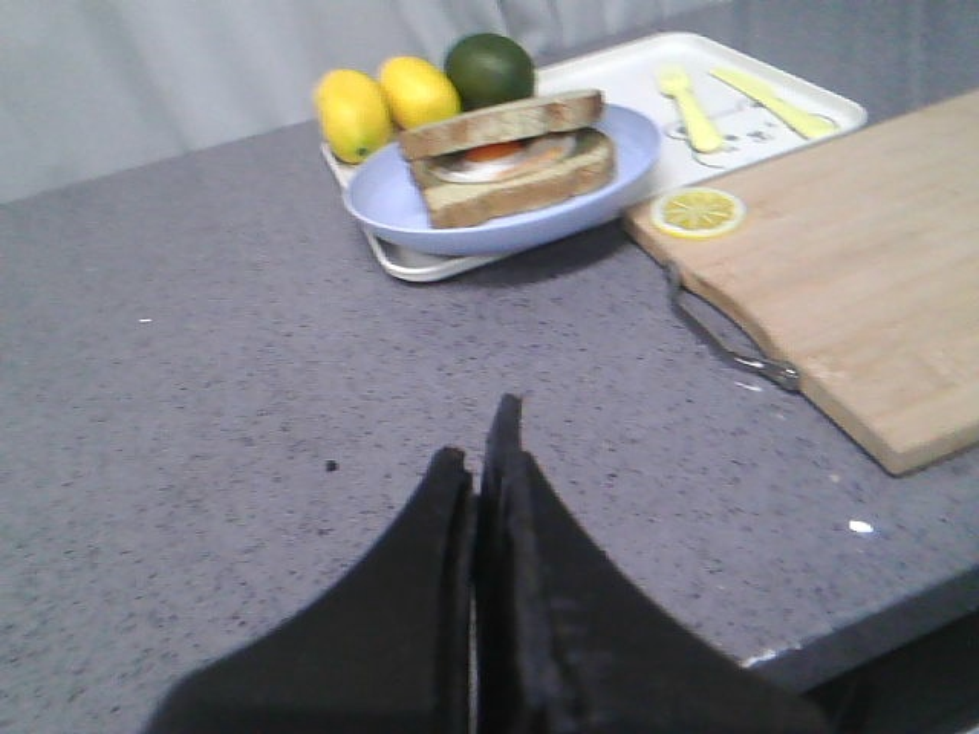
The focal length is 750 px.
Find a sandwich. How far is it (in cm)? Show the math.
Location: (528, 153)
Edges: (415, 183), (603, 134)
Size in pixels = √((603 - 415)² + (183 - 134)²) = 194 px
Actual size ≈ 14.1 cm
Depth = focal length · actual size / size in pixels = 750 · 14.1 / 194 = 54.5 cm
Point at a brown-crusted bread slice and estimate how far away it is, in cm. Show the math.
Location: (569, 110)
Edges: (400, 142), (603, 104)
Size in pixels = √((603 - 400)² + (142 - 104)²) = 207 px
Actual size ≈ 13.7 cm
Depth = focal length · actual size / size in pixels = 750 · 13.7 / 207 = 49.6 cm
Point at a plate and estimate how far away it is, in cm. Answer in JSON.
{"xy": [383, 194], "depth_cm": 55.6}
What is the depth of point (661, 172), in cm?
55.8
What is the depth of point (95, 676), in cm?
30.7
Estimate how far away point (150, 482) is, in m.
0.390
